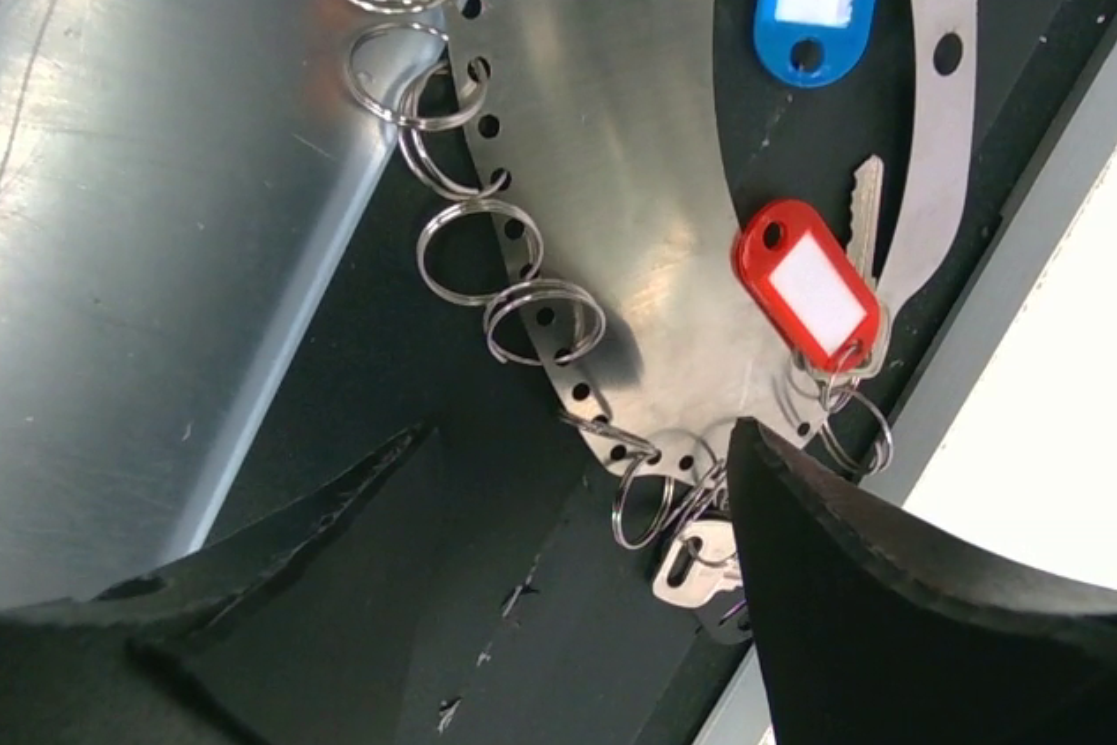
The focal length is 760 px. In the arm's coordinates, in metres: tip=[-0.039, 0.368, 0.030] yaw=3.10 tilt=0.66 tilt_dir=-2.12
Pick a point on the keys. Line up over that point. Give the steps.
Keys: pixel (865, 209)
Spot straight below the gripper: (558, 410)
Error right in the picture ≈ 0.077 m
Error up in the picture ≈ 0.038 m
Picture right, in the arm's axes = (cos(yaw), sin(yaw)) = (cos(3.10), sin(3.10)) = (-0.999, 0.042)
Picture up, in the arm's axes = (-sin(yaw), cos(yaw)) = (-0.042, -0.999)
Move = error right · picture right + error up · picture up = 0.077 · (-0.999, 0.042) + 0.038 · (-0.042, -0.999) = (-0.079, -0.035) m
New position = tip + move = (-0.039, 0.368) + (-0.079, -0.035) = (-0.118, 0.333) m
Length of the move = √((-0.079)² + (-0.035)²) = 0.086 m
Lined up before the move (within 0.02 m)? 0.086 ≥ 0.02, so no
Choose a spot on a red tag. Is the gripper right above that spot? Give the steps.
Red tag: pixel (805, 285)
Spot straight below the gripper: (558, 410)
Error right in the picture ≈ 0.059 m
Error up in the picture ≈ 0.022 m
Picture right, in the arm's axes = (cos(yaw), sin(yaw)) = (cos(3.10), sin(3.10)) = (-0.999, 0.042)
Picture up, in the arm's axes = (-sin(yaw), cos(yaw)) = (-0.042, -0.999)
Move = error right · picture right + error up · picture up = 0.059 · (-0.999, 0.042) + 0.022 · (-0.042, -0.999) = (-0.060, -0.019) m
New position = tip + move = (-0.039, 0.368) + (-0.060, -0.019) = (-0.099, 0.349) m
Length of the move = √((-0.060)² + (-0.019)²) = 0.063 m
Lined up (within 0.02 m)? 0.063 ≥ 0.02, so no
